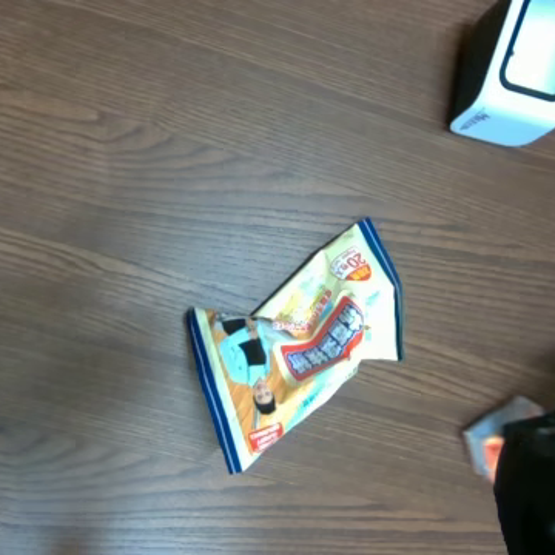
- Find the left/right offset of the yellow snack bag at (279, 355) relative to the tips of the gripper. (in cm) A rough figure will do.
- Right: 4 cm.
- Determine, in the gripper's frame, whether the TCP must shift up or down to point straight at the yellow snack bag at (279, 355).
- Down.
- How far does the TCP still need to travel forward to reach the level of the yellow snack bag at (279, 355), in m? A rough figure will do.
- 0.28 m.
